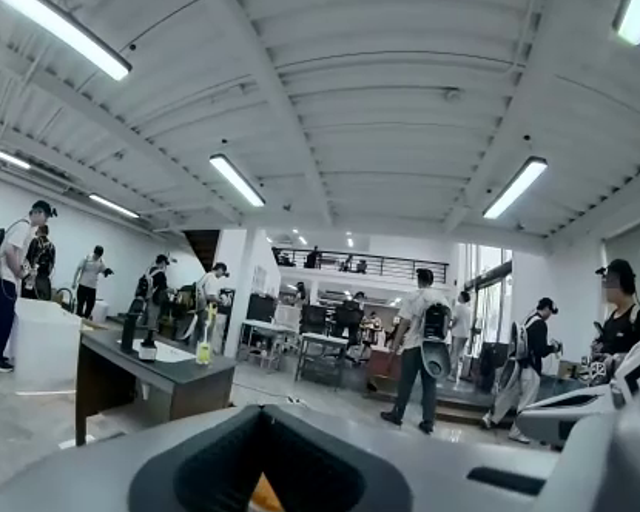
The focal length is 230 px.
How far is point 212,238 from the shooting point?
467.0 centimetres

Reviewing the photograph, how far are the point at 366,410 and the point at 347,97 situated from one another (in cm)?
331.6

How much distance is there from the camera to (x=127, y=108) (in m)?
1.747

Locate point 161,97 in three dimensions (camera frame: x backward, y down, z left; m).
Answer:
(-1.729, -1.613, 1.404)

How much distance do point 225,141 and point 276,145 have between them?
1.919 ft

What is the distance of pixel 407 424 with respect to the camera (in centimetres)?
232.1

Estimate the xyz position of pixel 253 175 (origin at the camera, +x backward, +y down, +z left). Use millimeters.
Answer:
(-3133, -1155, 881)

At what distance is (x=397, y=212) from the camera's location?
3.769m

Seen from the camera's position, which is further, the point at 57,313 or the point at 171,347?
the point at 57,313

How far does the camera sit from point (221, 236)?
456.9cm

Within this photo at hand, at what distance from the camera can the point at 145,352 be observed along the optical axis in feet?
2.319

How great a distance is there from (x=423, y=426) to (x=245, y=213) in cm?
438.2

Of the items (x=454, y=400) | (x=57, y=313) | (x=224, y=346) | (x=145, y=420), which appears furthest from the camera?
(x=224, y=346)

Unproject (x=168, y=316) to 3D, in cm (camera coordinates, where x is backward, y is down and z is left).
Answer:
(-367.1, 111.9, 282.6)

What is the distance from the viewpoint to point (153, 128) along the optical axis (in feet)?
6.949

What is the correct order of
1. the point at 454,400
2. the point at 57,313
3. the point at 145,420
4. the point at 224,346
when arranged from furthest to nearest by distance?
the point at 224,346 > the point at 454,400 > the point at 57,313 > the point at 145,420

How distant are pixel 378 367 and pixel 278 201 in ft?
9.958

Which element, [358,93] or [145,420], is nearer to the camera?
[145,420]

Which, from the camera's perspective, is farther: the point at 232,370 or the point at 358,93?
the point at 358,93

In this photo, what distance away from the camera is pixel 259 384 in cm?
269.8

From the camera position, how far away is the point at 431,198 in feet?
10.593

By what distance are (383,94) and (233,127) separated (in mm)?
1467

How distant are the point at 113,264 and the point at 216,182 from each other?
10.374 ft
